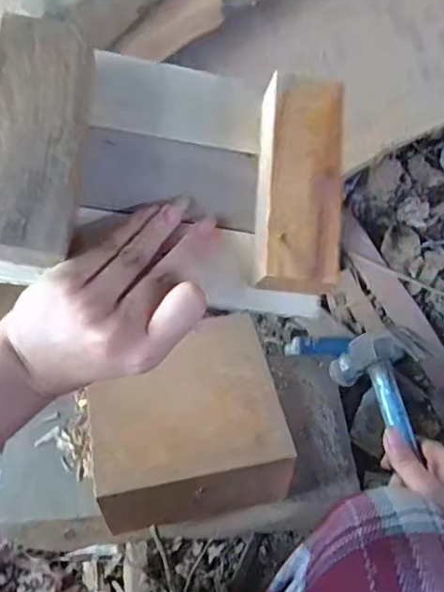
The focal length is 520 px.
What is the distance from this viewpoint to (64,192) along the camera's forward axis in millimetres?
272

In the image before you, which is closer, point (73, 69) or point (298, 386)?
point (73, 69)

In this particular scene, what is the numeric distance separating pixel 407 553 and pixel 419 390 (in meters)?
0.628

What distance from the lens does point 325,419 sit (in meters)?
0.735

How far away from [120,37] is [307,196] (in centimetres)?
71.1

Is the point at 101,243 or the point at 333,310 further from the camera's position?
the point at 333,310

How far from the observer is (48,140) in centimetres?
27.6

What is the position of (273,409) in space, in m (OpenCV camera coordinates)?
(0.060, 0.133, 0.602)

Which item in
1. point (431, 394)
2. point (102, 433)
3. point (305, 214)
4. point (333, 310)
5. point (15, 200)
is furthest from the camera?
point (333, 310)

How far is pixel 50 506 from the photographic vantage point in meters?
0.641

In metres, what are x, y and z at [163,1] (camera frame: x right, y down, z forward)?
(-0.095, -0.482, 0.898)

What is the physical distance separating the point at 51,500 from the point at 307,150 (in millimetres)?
543

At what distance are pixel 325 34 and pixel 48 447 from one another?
2.709 ft

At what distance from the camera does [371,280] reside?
0.955m

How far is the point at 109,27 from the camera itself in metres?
0.856

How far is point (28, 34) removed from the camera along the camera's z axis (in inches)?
11.25

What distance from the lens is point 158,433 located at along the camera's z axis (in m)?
0.596

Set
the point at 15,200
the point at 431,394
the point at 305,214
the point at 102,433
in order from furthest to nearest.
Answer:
the point at 431,394, the point at 102,433, the point at 305,214, the point at 15,200

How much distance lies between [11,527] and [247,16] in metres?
0.878

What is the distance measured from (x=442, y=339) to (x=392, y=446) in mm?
538

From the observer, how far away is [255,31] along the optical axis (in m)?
0.946

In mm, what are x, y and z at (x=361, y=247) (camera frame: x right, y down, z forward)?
(263, -90, 978)

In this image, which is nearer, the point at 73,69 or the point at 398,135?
the point at 73,69
